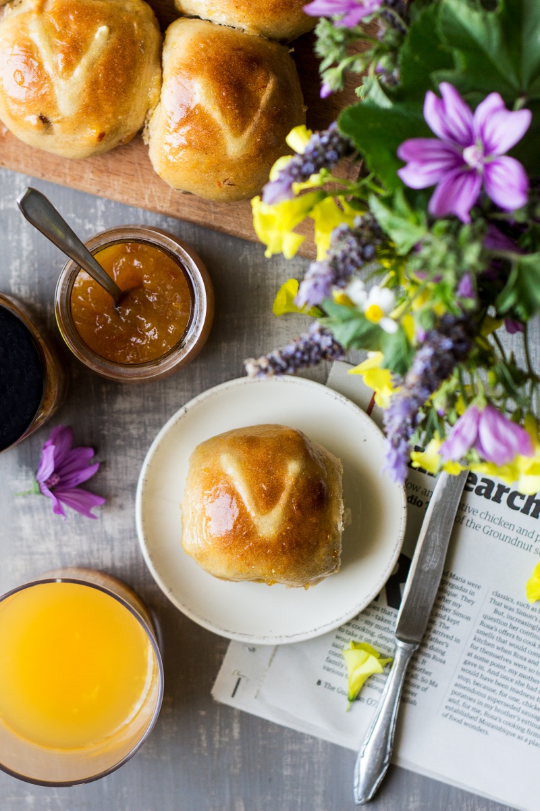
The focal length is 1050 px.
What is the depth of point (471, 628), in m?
0.613
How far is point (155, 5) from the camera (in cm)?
56.9
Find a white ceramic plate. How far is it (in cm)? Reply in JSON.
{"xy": [260, 599], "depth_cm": 59.9}
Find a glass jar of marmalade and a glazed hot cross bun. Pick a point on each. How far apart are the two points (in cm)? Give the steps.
Glass jar of marmalade: at (144, 307), depth ≈ 57.5 cm
Glazed hot cross bun: at (223, 109), depth ≈ 53.1 cm
Difference across the image ≈ 10.6 cm
Depth difference = 57.5 − 53.1 = 4.4 cm
Distance = √(difference across the image² + depth difference²) = √(10.6² + 4.4²) = 11.5 cm
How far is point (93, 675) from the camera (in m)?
0.594
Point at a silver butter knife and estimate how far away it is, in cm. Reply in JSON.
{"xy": [410, 628], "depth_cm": 59.6}
